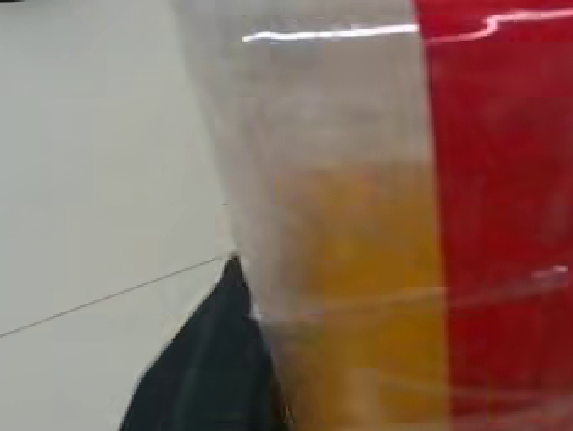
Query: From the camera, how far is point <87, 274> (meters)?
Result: 0.22 m.
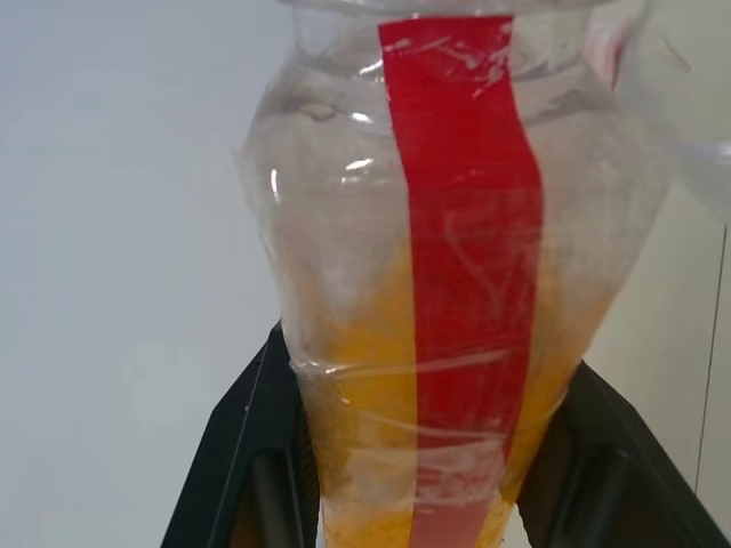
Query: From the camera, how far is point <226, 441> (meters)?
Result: 0.06 m.
